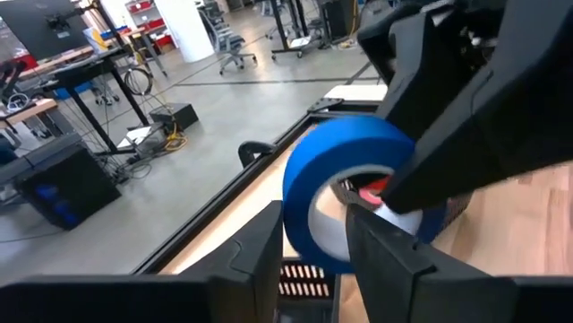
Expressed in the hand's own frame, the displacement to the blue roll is 1.1 cm right, 3.0 cm up and 0.7 cm back.
